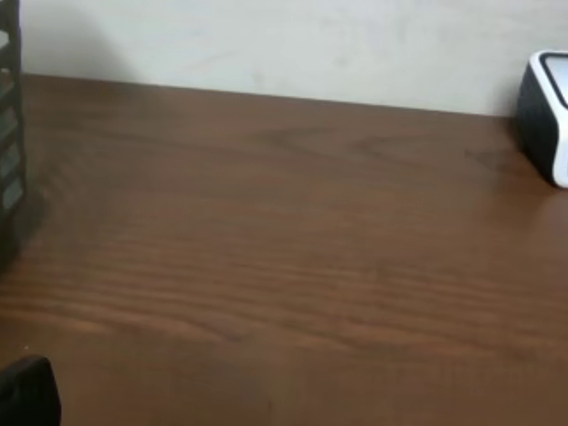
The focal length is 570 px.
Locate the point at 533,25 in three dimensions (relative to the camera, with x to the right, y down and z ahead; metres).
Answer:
(0.251, -0.189, 0.545)

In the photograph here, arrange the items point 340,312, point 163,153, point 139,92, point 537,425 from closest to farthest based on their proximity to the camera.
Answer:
point 537,425
point 340,312
point 163,153
point 139,92

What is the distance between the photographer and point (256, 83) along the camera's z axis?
1.975 feet

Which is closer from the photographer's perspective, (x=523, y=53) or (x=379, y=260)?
(x=379, y=260)

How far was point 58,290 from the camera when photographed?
0.353m

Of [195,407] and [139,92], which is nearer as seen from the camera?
[195,407]

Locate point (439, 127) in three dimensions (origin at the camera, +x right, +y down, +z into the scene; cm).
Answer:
(16.2, -8.9, 57.7)

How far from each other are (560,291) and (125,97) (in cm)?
44.3

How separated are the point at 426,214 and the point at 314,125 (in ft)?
0.558

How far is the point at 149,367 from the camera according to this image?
0.309 m

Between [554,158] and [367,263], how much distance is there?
0.206 meters

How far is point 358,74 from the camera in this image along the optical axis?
1.930 feet

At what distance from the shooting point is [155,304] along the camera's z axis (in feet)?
1.144

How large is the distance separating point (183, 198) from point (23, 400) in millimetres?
354

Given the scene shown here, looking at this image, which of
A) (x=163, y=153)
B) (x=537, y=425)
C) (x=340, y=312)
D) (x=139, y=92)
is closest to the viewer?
(x=537, y=425)

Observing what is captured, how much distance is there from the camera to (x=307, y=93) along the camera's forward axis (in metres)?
0.606

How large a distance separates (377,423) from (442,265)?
0.140 meters

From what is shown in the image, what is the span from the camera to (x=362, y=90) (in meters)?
0.599

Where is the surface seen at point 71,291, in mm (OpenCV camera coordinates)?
(-127, 47, 354)

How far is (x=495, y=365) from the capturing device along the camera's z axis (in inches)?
12.58

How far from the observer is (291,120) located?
0.566 meters

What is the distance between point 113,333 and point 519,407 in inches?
8.85

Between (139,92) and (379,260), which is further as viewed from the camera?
(139,92)
